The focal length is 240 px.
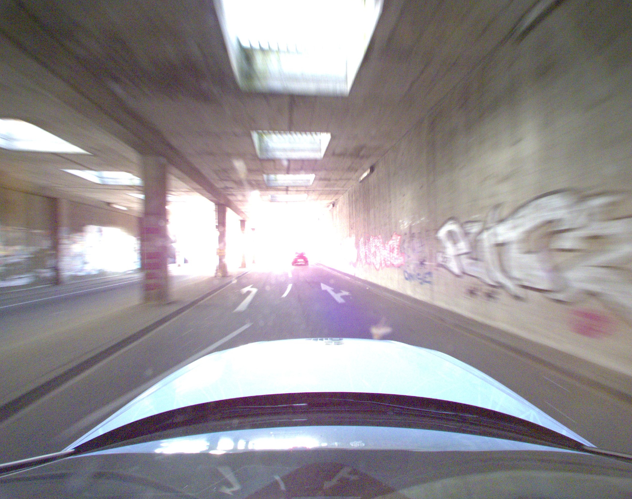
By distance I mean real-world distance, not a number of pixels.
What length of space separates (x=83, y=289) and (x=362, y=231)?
45.2 ft

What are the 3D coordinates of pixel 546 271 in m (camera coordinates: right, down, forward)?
(3.39, 0.32, 3.41)

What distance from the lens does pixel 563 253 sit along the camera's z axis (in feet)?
10.4

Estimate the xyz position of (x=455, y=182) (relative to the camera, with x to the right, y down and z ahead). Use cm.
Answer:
(311, -146, 522)

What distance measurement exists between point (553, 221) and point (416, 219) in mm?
3563

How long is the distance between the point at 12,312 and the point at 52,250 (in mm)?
7111

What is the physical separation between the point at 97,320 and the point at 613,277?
8793 mm

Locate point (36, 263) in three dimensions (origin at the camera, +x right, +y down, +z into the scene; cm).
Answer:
(-1335, 65, 1160)

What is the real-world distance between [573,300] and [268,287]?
9285mm

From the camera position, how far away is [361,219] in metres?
11.6

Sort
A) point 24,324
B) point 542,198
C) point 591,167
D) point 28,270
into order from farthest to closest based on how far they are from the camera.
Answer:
point 28,270, point 24,324, point 542,198, point 591,167

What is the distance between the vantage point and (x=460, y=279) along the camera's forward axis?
5093 mm

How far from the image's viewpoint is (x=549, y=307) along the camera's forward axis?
11.0 ft

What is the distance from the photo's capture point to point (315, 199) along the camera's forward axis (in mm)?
15818

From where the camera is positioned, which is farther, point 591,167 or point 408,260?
point 408,260

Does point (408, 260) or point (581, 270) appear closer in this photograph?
point (581, 270)

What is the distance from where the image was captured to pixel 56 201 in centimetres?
1254

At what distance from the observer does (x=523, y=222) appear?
371cm

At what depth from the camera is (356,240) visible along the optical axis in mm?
12505

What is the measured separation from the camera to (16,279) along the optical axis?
10730 millimetres

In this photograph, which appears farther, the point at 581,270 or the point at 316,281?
the point at 316,281

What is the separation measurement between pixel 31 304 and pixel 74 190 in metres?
6.79

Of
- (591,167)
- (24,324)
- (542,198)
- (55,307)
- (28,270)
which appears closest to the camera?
(591,167)
